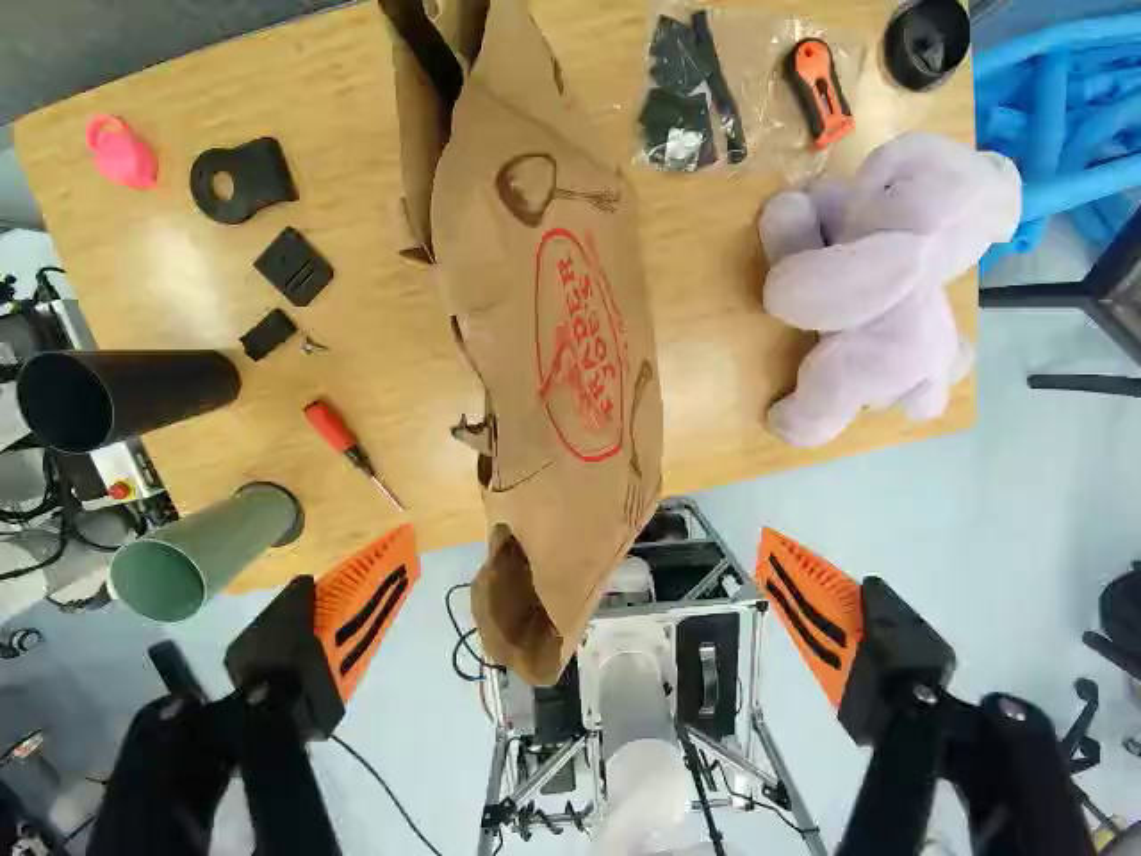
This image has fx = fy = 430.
Query: Tell me the width of the orange-and-black cutter in the real world. Roughly is fine.
Result: approx. 5 centimeters
Query: How long would the orange-and-black cutter be if I held it up to a ruler? Roughly is fine.
Result: approx. 10 centimeters
Query: Checking: how far is the red-handled screwdriver from my camera right now? Roughly is fine.
Result: approx. 51 centimeters
